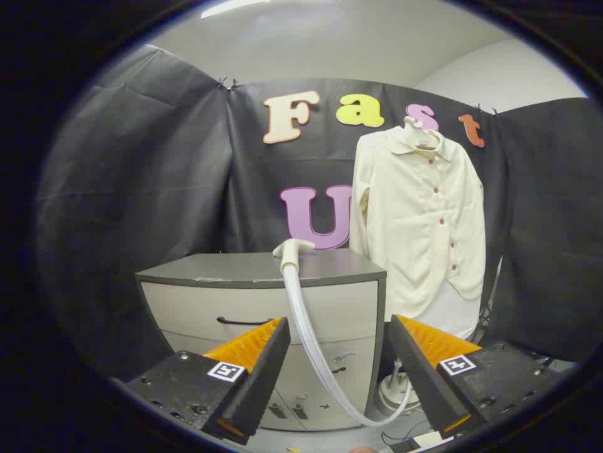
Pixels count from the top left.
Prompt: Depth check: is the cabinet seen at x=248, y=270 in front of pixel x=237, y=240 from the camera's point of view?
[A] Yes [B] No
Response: A

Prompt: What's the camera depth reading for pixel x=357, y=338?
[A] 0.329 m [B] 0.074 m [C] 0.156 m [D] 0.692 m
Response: A

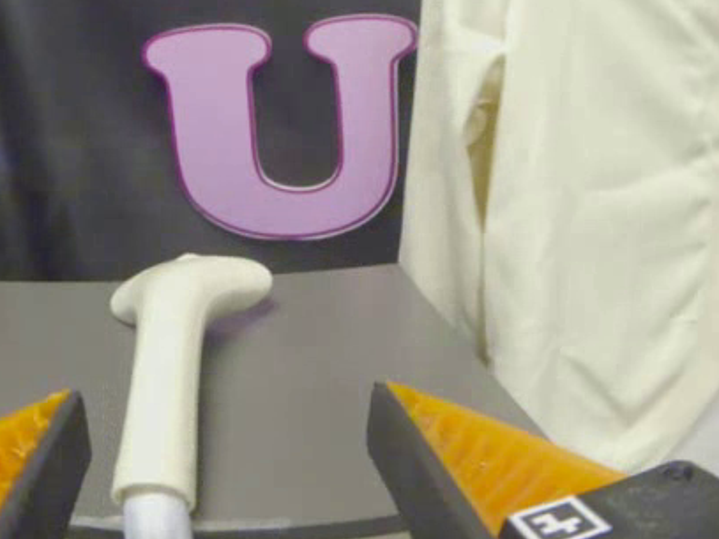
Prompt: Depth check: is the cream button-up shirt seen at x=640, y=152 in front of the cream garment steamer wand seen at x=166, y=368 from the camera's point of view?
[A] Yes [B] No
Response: B

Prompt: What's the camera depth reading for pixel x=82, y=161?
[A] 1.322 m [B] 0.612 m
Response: B

